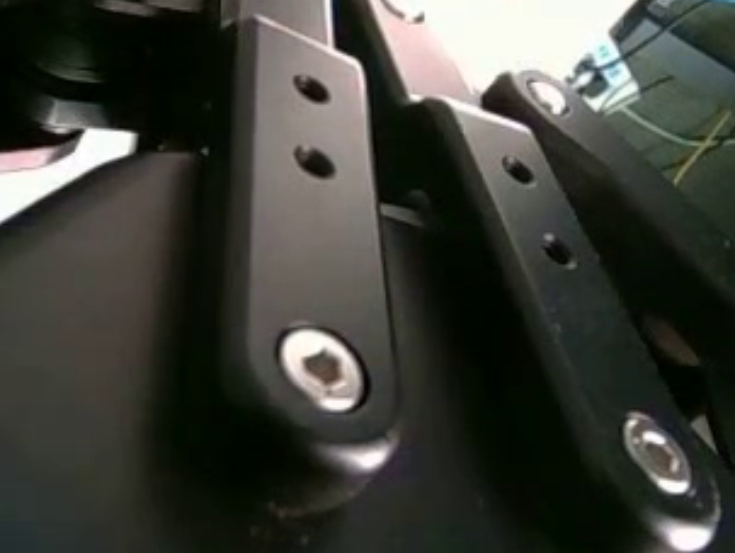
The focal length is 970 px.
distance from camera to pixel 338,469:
0.069m.
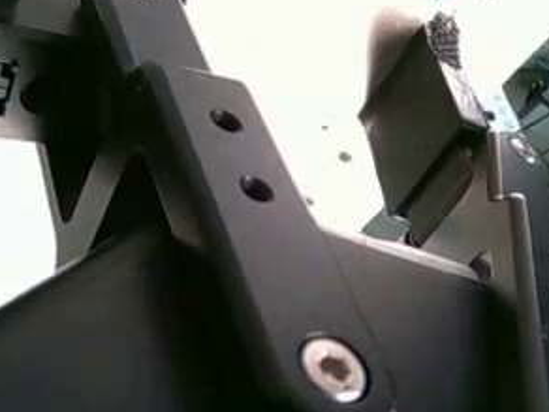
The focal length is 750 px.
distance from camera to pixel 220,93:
0.098m.
